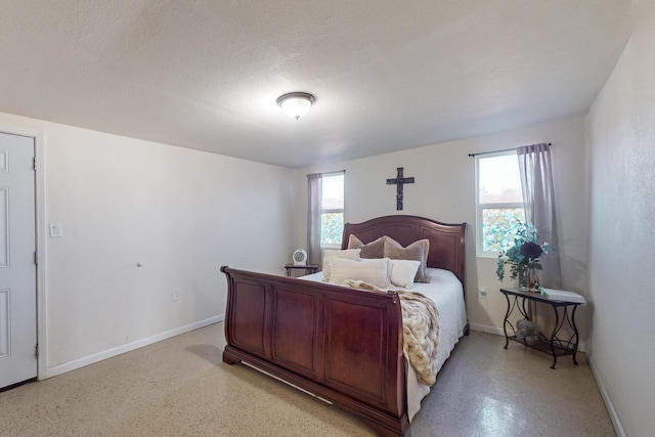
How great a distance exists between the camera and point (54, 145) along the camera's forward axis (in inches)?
103

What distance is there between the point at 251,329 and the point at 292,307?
0.58 m

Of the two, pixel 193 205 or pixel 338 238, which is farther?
pixel 338 238

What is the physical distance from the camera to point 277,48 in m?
1.58

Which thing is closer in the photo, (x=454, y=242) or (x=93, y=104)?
(x=93, y=104)

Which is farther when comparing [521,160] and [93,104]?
[521,160]

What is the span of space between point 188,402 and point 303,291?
1175 millimetres

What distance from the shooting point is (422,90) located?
6.95 ft

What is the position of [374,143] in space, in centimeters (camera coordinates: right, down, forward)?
(58, -94, 359)

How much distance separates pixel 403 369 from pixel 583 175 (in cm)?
264

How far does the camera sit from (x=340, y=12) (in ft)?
4.33

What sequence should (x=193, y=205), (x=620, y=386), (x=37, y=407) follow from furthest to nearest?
1. (x=193, y=205)
2. (x=37, y=407)
3. (x=620, y=386)

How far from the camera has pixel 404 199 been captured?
3.93 metres

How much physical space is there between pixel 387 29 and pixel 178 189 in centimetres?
306

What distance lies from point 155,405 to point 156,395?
5.8 inches

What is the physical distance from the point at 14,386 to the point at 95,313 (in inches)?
28.1

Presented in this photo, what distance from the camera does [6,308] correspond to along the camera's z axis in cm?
239

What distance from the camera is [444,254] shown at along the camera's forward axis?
346cm

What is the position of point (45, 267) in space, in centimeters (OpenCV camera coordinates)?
(-253, 44, 256)

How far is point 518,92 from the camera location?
7.21 ft

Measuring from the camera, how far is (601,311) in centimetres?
226

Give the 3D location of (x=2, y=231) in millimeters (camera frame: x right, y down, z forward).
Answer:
(-2699, 111, 2377)

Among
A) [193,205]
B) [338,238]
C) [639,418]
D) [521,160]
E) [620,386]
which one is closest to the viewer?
[639,418]
